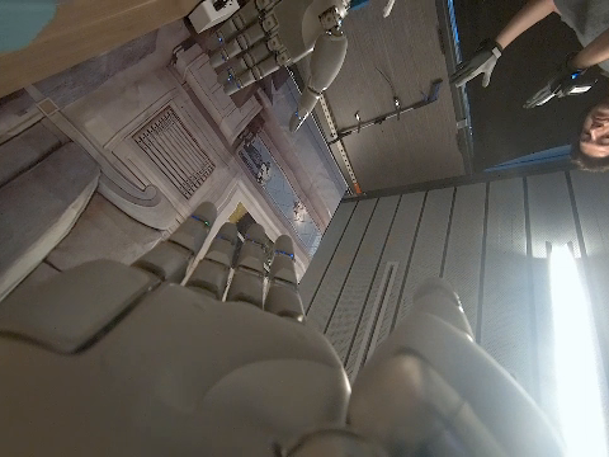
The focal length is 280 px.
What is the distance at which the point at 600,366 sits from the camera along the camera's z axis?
87.3cm

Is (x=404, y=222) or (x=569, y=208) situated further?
(x=404, y=222)

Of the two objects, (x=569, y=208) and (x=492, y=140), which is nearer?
(x=569, y=208)

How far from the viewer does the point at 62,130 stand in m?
0.534

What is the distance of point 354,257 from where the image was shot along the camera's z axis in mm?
1682

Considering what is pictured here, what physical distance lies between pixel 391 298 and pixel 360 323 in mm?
186

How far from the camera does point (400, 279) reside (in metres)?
1.440

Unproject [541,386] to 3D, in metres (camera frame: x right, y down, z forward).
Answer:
(0.758, 0.470, 0.914)

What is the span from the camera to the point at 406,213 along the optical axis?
169.7 centimetres

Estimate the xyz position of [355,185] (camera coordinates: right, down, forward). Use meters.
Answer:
(0.342, -0.262, 1.923)

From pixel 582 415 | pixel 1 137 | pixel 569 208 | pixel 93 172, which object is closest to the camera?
pixel 1 137

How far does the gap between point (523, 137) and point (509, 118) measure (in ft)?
0.390

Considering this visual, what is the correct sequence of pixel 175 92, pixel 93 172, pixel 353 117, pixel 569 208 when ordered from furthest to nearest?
pixel 353 117 > pixel 569 208 > pixel 175 92 > pixel 93 172

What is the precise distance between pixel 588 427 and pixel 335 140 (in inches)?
59.89

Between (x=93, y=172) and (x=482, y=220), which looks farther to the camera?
(x=482, y=220)

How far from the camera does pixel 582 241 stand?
1.135 metres

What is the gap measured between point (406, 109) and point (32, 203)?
1532 mm

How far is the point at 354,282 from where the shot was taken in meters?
1.568

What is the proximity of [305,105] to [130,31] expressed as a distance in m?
0.471

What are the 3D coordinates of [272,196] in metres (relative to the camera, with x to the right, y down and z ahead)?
(-0.106, -0.095, 0.908)

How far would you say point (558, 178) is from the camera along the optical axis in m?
1.378

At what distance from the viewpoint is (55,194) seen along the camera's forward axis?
1.688 feet

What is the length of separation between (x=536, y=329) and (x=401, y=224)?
30.94 inches
